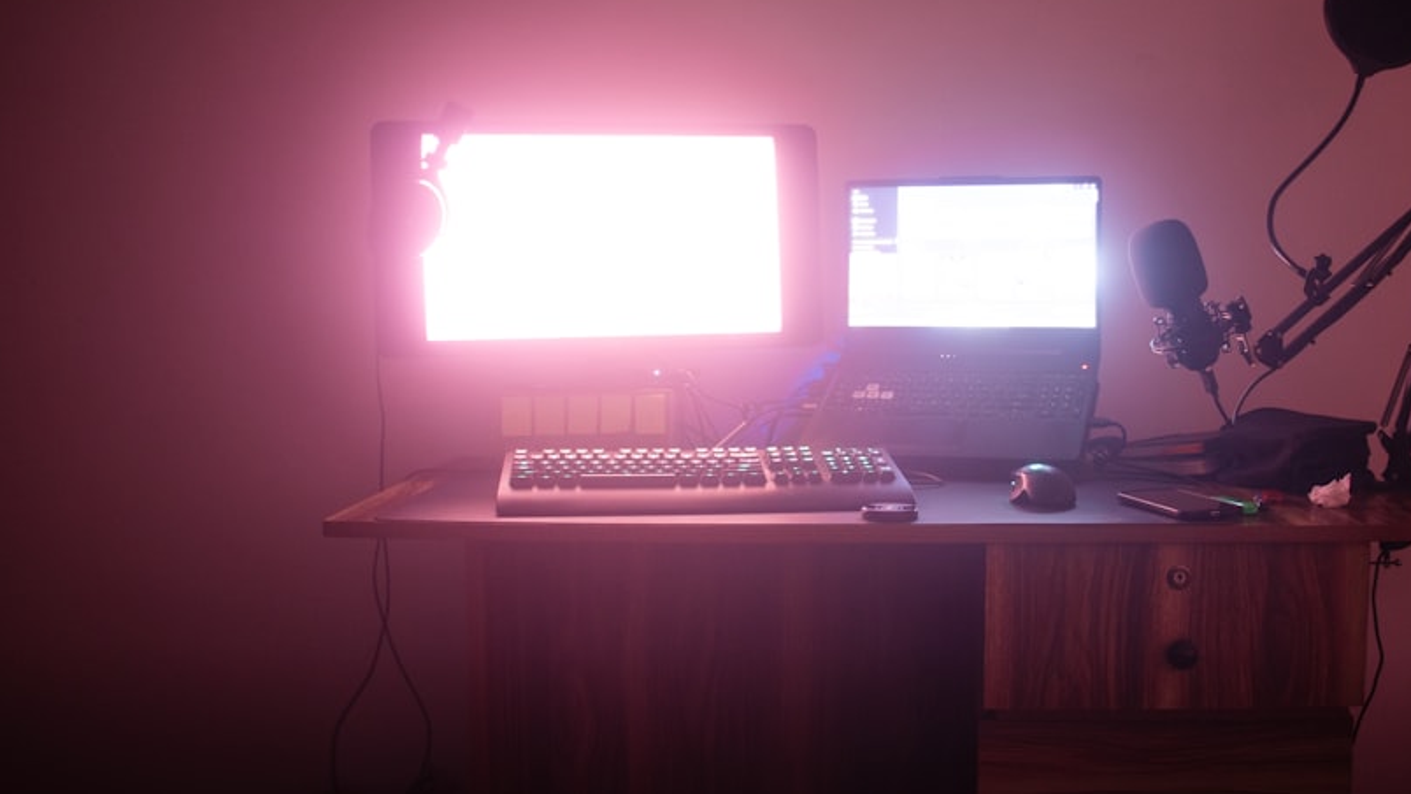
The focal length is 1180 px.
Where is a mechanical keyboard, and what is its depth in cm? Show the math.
Pixel: (694, 480)
Edges: (501, 483), (904, 476)
Size in pixels = √((904 - 501)² + (483 - 476)²) = 403 px
Real size ≈ 41.2 cm
Depth = focal length · real size / size in pixels = 1180 · 41.2 / 403 = 120.6 cm
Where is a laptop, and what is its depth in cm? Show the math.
Pixel: (969, 324)
Edges: (920, 468), (1015, 180)
Size in pixels = √((1015 - 920)² + (468 - 180)²) = 303 px
Real size ≈ 38.7 cm
Depth = focal length · real size / size in pixels = 1180 · 38.7 / 303 = 150.7 cm
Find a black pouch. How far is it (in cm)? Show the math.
Pixel: (1290, 450)
Edges: (1213, 452), (1368, 447)
Size in pixels = √((1368 - 1213)² + (452 - 447)²) = 155 px
Real size ≈ 16.5 cm
Depth = focal length · real size / size in pixels = 1180 · 16.5 / 155 = 125.6 cm
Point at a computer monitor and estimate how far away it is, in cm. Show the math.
Pixel: (592, 241)
Edges: (374, 241), (816, 238)
Size in pixels = √((816 - 374)² + (241 - 238)²) = 442 px
Real size ≈ 54.4 cm
Depth = focal length · real size / size in pixels = 1180 · 54.4 / 442 = 145.2 cm
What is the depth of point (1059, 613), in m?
1.179
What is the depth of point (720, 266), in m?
1.479
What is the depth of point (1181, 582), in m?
1.174
